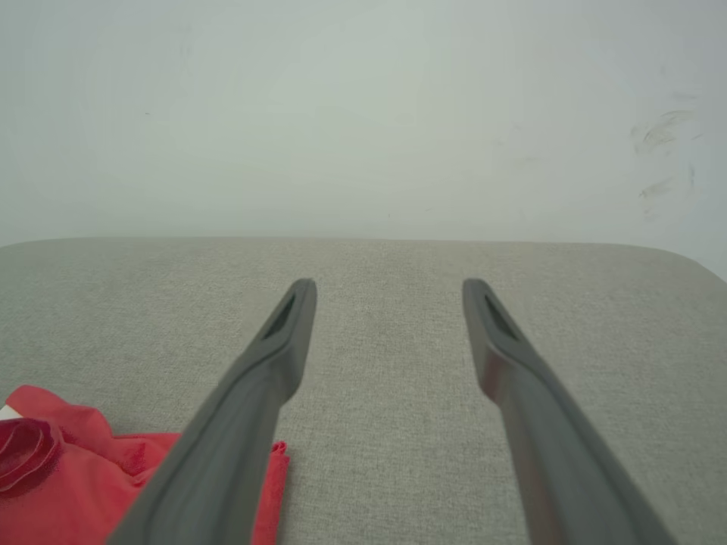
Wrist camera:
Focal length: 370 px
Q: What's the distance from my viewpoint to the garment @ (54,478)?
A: Roughly 204 millimetres.
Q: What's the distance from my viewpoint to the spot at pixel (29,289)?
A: Roughly 466 millimetres.
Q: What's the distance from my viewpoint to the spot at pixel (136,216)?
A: Roughly 775 millimetres.
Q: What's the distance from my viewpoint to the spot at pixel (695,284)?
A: Roughly 382 millimetres.
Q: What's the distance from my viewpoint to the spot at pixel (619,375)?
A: Roughly 279 millimetres.
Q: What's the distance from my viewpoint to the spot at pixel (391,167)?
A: Roughly 623 millimetres.
